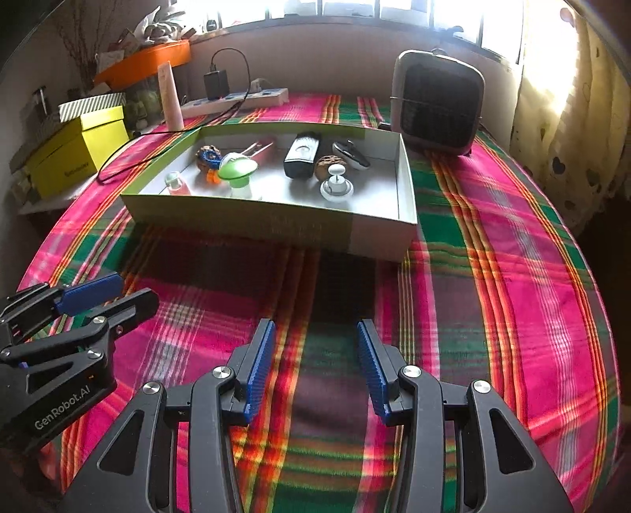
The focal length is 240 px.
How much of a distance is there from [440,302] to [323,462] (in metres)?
0.11

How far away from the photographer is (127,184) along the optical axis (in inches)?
9.86

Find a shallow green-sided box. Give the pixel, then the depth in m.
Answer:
[276,225], 0.152 m

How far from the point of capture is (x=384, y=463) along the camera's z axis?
0.271ft

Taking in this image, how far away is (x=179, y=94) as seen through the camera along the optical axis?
1.602 feet

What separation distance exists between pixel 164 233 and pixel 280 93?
373mm

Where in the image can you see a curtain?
[572, 99]

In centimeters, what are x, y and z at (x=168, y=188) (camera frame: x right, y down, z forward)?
(-13.0, -6.8, 18.3)

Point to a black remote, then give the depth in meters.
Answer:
[302,154], 0.203 meters

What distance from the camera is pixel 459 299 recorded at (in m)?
0.14

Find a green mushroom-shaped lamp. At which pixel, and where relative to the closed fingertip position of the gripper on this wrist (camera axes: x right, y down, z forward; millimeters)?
(238,170), offset (-59, -110, 43)

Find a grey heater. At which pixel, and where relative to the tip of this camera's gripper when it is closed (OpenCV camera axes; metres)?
[438,103], offset (0.148, -0.229, 0.085)

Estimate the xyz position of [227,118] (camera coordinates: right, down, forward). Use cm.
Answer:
(-15.5, -26.4, 36.2)

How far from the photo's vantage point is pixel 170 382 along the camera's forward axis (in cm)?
10.7

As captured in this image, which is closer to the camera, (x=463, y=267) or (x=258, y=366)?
(x=258, y=366)

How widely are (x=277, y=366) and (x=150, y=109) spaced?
673mm

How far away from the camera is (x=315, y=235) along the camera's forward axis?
15.2cm

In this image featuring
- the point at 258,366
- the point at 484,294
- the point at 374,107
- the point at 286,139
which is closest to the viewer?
the point at 258,366

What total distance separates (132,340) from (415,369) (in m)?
0.16

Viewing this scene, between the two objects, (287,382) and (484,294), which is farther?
(484,294)

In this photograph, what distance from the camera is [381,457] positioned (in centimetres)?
8.5

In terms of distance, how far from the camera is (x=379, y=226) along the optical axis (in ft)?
0.44

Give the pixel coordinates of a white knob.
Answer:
(336, 184)
